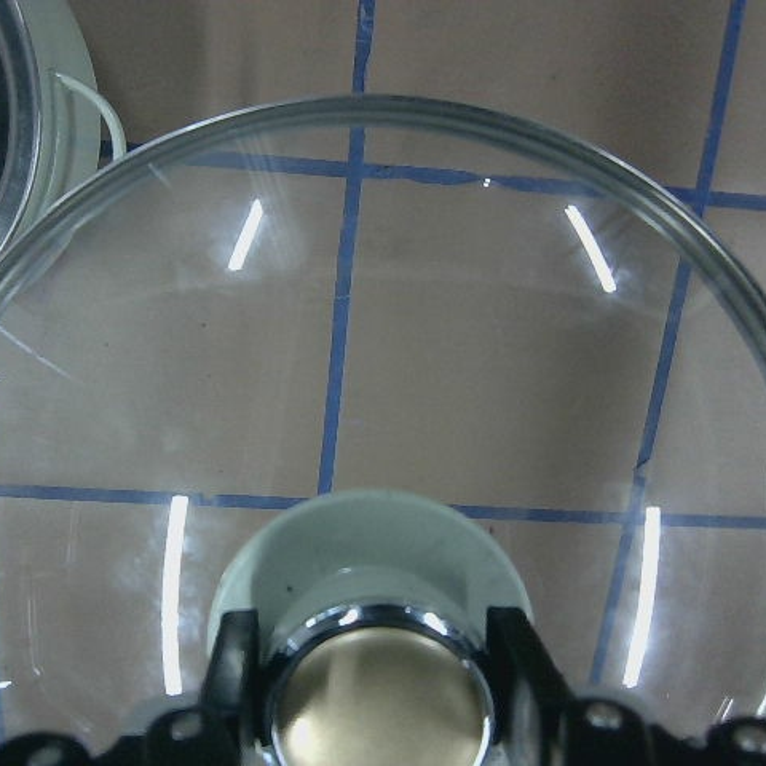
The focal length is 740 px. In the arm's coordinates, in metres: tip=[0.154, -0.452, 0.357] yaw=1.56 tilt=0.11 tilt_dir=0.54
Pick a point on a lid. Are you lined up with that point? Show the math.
Lid: at (431, 299)
Spot straight below the gripper: (370, 650)
Offset right in the image ~ 0.089 m
Offset up in the image ~ 0.040 m
Image right, in the arm's axes = (cos(yaw), sin(yaw)) = (cos(1.56), sin(1.56)) = (0.011, 1.000)
Image up, in the arm's axes = (-sin(yaw), cos(yaw)) = (-1.000, 0.011)
Move = offset right * image right + offset up * image up = 0.089 * (0.011, 1.000) + 0.040 * (-1.000, 0.011) = (-0.039, 0.089) m
Goal = tip + move = (0.154, -0.452) + (-0.039, 0.089) = (0.115, -0.363) m
Distance to move = sqrt((-0.039)**2 + 0.089**2) = 0.097 m
Lined up (within 0.02 m)? 0.097 >= 0.02, so no
